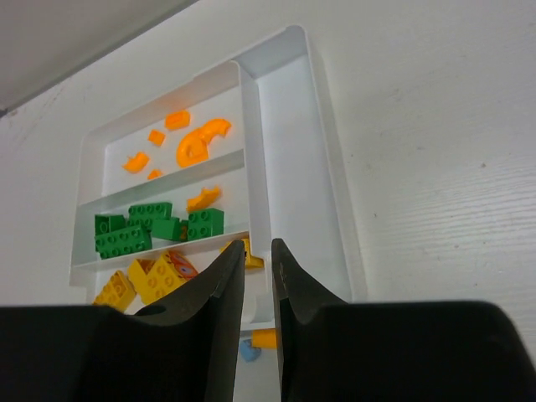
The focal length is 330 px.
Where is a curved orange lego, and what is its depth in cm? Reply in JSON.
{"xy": [136, 163], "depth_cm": 42.4}
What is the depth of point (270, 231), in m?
0.31
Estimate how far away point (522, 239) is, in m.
0.22
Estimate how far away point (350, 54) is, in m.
0.32
